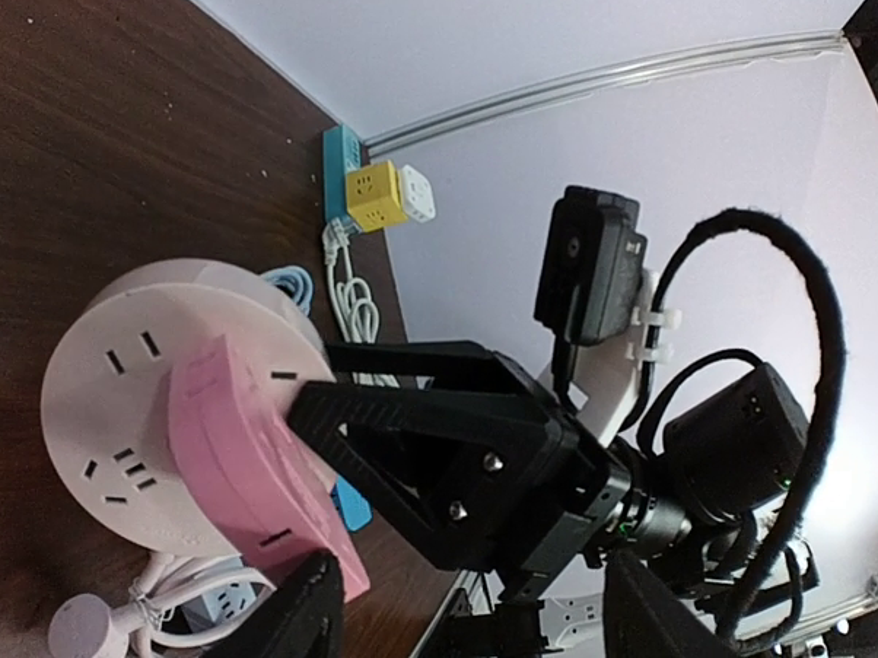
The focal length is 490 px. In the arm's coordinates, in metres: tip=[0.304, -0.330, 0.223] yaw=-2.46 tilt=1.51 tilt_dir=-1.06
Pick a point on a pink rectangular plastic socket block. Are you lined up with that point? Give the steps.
Pink rectangular plastic socket block: at (245, 467)
Where the gripper would land, going straight down: (15, 570)
Gap right in the image ≈ -0.035 m, ignoring height (the point only appears right of the landing spot because of the viewpoint)
Gap up in the image ≈ 0.011 m
Image right, in the arm's axes = (cos(yaw), sin(yaw)) = (cos(-2.46), sin(-2.46)) = (-0.777, -0.630)
Image up, in the arm's axes = (-sin(yaw), cos(yaw)) = (0.630, -0.777)
Move = gap right × image right + gap up × image up = -0.035 × (-0.777, -0.630) + 0.011 × (0.630, -0.777) = (0.034, 0.014) m
Goal = tip + move = (0.304, -0.330) + (0.034, 0.014) = (0.338, -0.316) m
Distance to move = √(0.034² + 0.014²) = 0.037 m
Lined up (within 0.02 m)? 0.037 ≥ 0.02, so no
